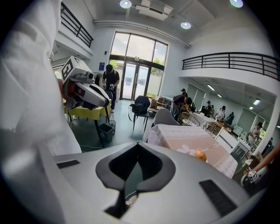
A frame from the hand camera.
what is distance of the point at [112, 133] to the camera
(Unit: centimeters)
~119.4 cm
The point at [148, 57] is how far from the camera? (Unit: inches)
~135.5 in
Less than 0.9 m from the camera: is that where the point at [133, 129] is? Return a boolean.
false
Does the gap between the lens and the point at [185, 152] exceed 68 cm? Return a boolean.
false
